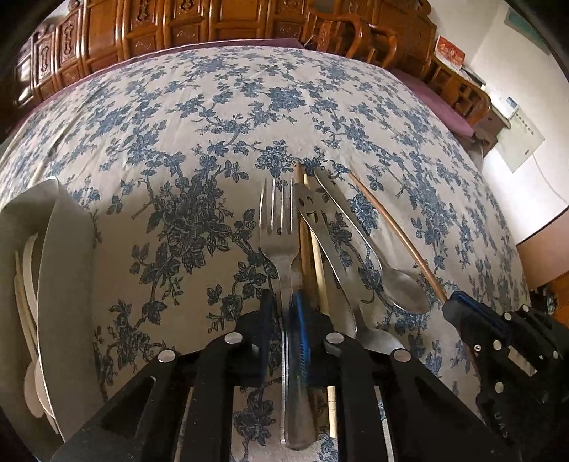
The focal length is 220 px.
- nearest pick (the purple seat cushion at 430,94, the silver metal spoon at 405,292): the silver metal spoon
